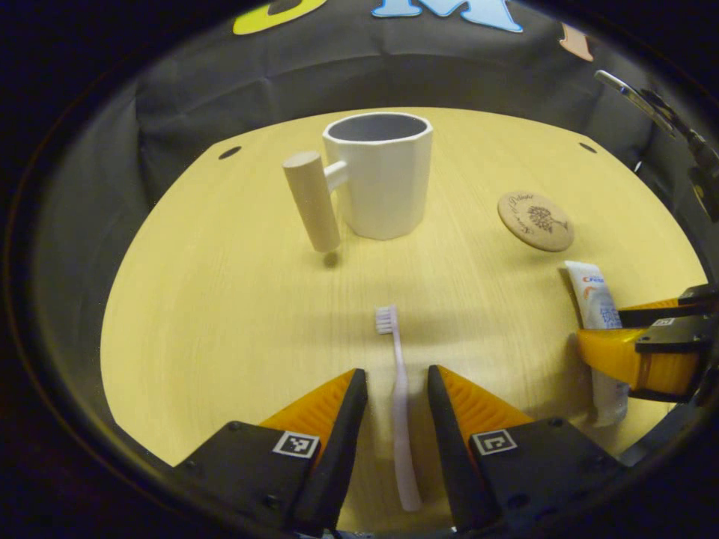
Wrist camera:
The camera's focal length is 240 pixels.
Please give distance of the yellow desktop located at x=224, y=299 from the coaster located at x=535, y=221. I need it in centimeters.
Approx. 34.2 centimetres.

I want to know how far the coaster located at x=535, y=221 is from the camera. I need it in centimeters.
Approx. 20.5 centimetres.

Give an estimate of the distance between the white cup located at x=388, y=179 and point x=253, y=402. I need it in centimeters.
Approx. 22.2 centimetres.

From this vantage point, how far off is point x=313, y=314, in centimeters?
Approx. 18.7 centimetres.

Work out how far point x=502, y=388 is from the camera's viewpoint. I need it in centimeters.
Approx. 12.8 centimetres.

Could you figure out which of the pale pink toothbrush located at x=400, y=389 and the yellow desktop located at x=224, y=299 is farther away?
The yellow desktop.

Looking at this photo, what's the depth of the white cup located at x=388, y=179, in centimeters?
Approx. 16.0 centimetres.

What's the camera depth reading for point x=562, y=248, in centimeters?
Approx. 18.1 centimetres.

